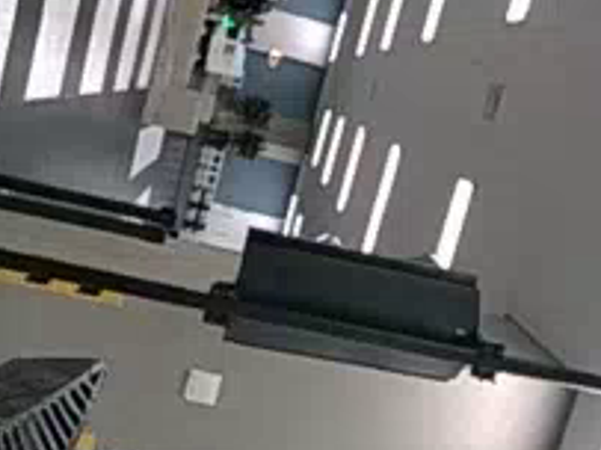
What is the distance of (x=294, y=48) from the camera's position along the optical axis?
975.3 cm

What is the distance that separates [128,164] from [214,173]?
11.941 feet

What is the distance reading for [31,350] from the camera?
2.440 meters

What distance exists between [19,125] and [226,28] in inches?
237.30

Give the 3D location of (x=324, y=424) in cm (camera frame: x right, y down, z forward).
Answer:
(9.9, 78.7, 259.9)

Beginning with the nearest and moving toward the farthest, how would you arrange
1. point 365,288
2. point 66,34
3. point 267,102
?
point 365,288
point 66,34
point 267,102

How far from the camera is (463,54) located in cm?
513.1

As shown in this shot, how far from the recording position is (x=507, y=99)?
4048 mm

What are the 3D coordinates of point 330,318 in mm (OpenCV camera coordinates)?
(85, 256, 1800)

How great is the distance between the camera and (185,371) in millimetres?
2516

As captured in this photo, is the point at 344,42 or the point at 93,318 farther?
the point at 344,42

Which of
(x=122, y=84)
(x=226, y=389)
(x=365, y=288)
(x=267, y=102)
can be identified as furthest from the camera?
(x=267, y=102)

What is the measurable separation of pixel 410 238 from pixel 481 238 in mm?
1450

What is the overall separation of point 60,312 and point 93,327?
0.418 feet

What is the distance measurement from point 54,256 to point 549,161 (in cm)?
245.8

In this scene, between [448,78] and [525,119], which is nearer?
[525,119]

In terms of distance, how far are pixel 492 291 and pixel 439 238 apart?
3.647ft

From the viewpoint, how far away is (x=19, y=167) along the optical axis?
335.7 cm

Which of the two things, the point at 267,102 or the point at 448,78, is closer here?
the point at 448,78

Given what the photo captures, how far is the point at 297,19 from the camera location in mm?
9670

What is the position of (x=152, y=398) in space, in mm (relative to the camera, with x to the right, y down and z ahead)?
(-557, 654, 2530)

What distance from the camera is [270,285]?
1.796 meters

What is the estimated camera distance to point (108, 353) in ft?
8.113
